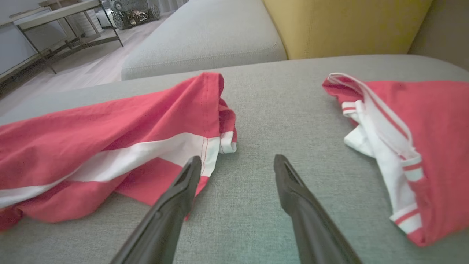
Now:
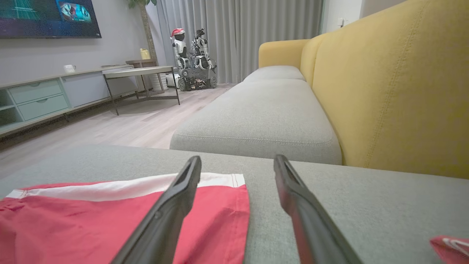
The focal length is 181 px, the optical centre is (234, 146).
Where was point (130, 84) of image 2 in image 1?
[56, 32]
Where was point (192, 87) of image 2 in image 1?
[133, 23]
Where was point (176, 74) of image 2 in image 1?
[108, 10]
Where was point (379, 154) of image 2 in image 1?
[313, 48]
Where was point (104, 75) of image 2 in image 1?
[19, 27]
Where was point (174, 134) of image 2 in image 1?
[123, 69]
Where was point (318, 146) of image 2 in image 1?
[263, 52]
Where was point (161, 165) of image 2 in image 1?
[114, 91]
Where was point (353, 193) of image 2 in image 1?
[279, 73]
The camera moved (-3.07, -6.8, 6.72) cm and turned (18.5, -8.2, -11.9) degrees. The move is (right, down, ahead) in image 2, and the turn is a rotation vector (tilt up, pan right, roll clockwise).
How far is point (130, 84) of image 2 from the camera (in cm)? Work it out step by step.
Same point in image 1: (56, 32)
Lens distortion: too large to triangulate
Depth by eye ≈ 256.9 cm
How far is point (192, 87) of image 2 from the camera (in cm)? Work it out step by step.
Same point in image 1: (133, 23)
Lens distortion: small
Without the rotation = (133, 23) rotated by (-18.5, 8.2, 11.9) degrees = (193, 87)
Parallax in x = 193 − 192 = 1 px, too small to triangulate
Depth by eye ≈ 324.7 cm
